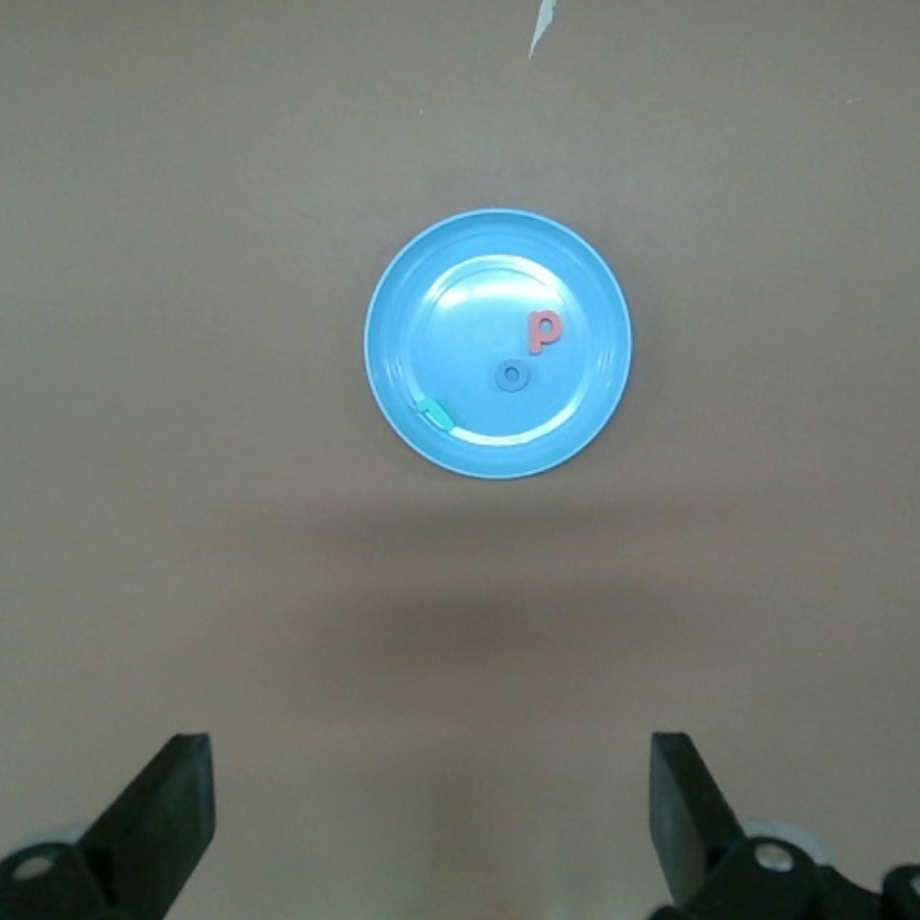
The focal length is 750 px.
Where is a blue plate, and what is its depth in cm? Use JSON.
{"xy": [499, 336], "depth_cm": 56.3}
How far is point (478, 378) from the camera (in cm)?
56.9
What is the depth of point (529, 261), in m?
0.551
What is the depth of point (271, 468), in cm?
59.4
